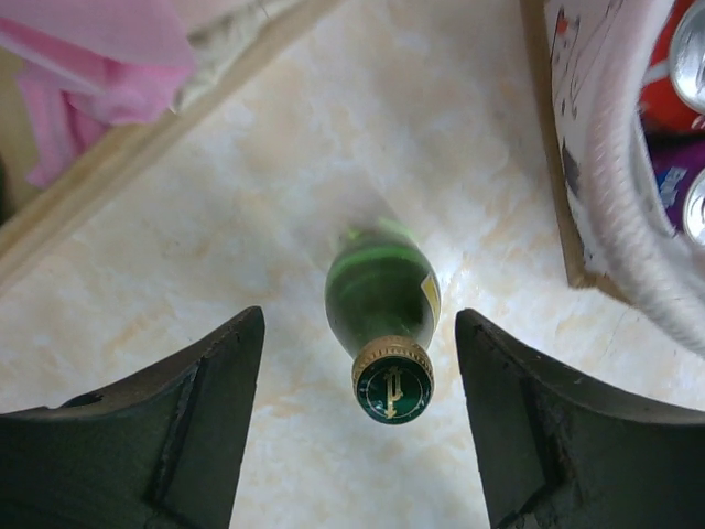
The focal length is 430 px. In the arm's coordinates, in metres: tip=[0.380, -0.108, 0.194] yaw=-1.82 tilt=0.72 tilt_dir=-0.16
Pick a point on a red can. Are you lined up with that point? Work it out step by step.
Red can: pixel (664, 110)
Where the gripper would land if lowered vertically: (369, 293)
Offset right in the image ≈ 0.134 m
Offset up in the image ≈ 0.082 m
Image right, in the arm's axes = (cos(yaw), sin(yaw)) = (cos(-1.82), sin(-1.82)) = (-0.247, -0.969)
Image up, in the arm's axes = (-sin(yaw), cos(yaw)) = (0.969, -0.247)
Move = offset right * image right + offset up * image up = 0.134 * (-0.247, -0.969) + 0.082 * (0.969, -0.247) = (0.046, -0.150) m
Goal = tip + move = (0.380, -0.108) + (0.046, -0.150) = (0.426, -0.258) m
Length of the move = sqrt(0.046^2 + (-0.150)^2) = 0.157 m
Lined up (within 0.02 m)? 0.157 >= 0.02, so no
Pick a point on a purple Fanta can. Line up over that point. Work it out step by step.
Purple Fanta can: pixel (679, 164)
Where the gripper would land if lowered vertically: (369, 293)
Offset right in the image ≈ 0.145 m
Offset up in the image ≈ 0.058 m
Image right, in the arm's axes = (cos(yaw), sin(yaw)) = (cos(-1.82), sin(-1.82)) = (-0.247, -0.969)
Image up, in the arm's axes = (-sin(yaw), cos(yaw)) = (0.969, -0.247)
Move = offset right * image right + offset up * image up = 0.145 * (-0.247, -0.969) + 0.058 * (0.969, -0.247) = (0.020, -0.155) m
Goal = tip + move = (0.380, -0.108) + (0.020, -0.155) = (0.400, -0.263) m
Length of the move = sqrt(0.020^2 + (-0.155)^2) = 0.156 m
Lined up before the move (within 0.02 m)? 0.156 >= 0.02, so no
